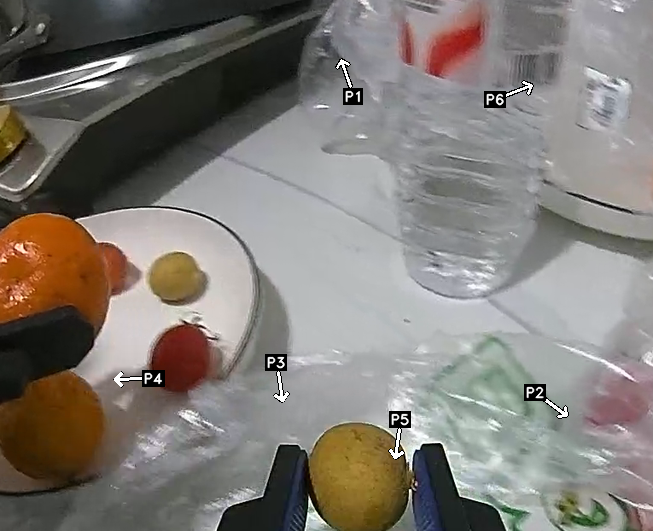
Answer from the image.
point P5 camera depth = 10.9 centimeters
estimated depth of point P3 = 17.0 centimeters
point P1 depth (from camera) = 33.0 centimeters
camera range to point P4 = 22.0 centimeters
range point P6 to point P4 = 21.5 centimeters
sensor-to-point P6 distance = 18.4 centimeters
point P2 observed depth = 16.9 centimeters
